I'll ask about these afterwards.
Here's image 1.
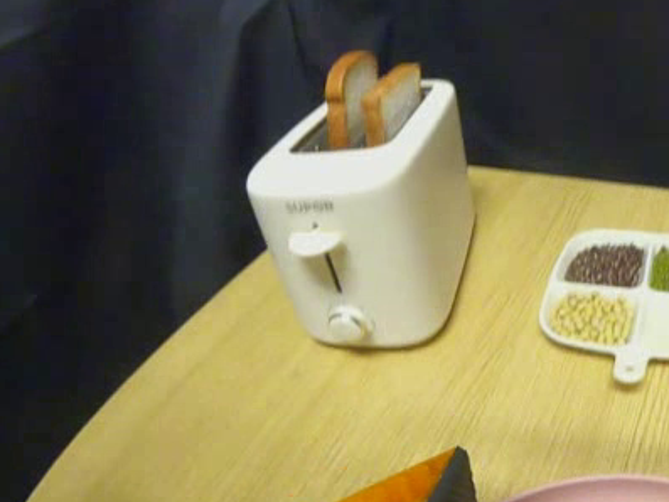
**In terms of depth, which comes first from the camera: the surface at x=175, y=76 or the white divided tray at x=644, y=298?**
The white divided tray at x=644, y=298.

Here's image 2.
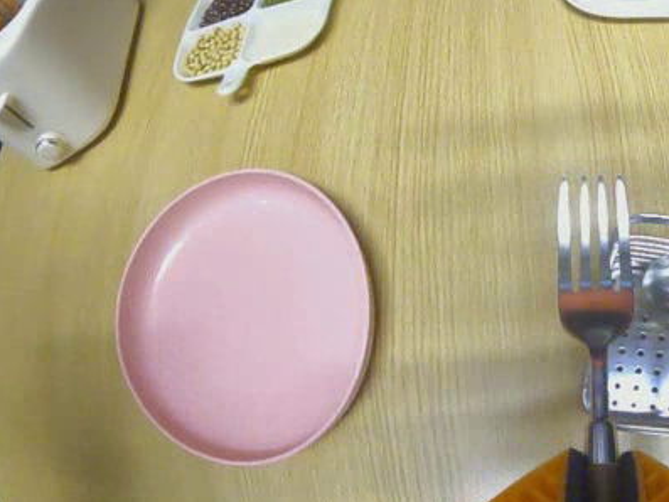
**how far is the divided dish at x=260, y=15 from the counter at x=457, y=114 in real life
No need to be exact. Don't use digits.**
Two hundred thirty-seven millimetres.

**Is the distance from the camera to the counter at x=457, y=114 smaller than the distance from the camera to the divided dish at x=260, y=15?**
Yes.

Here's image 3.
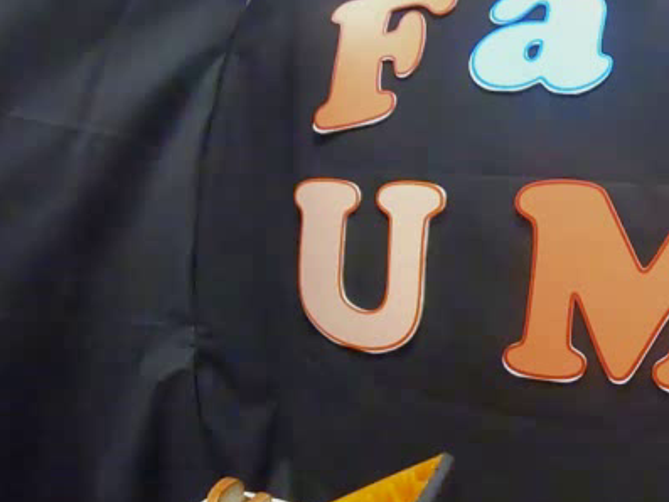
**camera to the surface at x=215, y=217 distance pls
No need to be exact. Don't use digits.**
One thousand seventy-two millimetres.

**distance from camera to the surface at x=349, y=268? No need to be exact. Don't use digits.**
Nine hundred ten millimetres.

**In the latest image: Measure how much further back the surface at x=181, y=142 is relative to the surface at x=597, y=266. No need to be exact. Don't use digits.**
Four hundred thirty millimetres.

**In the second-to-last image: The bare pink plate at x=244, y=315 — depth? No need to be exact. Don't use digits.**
Three hundred seventy-three millimetres.

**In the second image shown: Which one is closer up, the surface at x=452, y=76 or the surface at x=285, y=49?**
The surface at x=452, y=76.

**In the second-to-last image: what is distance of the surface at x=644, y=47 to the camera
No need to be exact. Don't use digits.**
Three hundred twenty-eight millimetres.

